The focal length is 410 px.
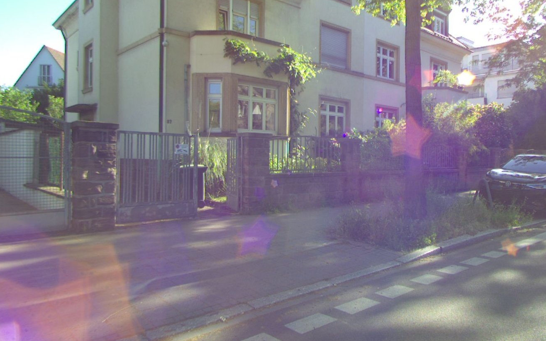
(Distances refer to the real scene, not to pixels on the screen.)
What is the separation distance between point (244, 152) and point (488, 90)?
3727 centimetres

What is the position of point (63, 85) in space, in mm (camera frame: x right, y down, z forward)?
(-11108, -4396, 22743)

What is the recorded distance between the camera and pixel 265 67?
1416cm

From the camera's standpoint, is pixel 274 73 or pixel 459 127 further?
pixel 459 127

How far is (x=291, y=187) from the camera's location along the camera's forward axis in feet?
33.1

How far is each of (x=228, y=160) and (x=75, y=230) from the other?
13.1ft

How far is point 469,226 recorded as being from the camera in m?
7.76

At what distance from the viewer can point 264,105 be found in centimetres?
1448

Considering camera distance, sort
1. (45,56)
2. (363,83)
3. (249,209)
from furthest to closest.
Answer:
(45,56) > (363,83) > (249,209)

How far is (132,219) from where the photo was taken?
25.9 ft

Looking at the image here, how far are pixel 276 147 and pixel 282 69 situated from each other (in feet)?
8.83

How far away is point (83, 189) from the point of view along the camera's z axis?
718cm

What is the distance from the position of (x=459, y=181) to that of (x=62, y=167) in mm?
13284

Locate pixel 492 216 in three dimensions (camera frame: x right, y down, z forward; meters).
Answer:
(4.93, 1.00, 8.93)

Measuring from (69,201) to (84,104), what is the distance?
10.2m

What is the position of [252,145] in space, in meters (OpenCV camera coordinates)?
(-0.45, -0.56, 9.33)

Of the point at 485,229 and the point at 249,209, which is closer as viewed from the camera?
the point at 485,229

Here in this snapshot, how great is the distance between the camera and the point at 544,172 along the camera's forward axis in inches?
411

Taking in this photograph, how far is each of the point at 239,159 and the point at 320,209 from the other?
2.30 metres

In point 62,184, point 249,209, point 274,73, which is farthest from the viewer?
point 274,73

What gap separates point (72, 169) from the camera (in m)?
7.23

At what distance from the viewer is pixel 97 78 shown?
16337mm
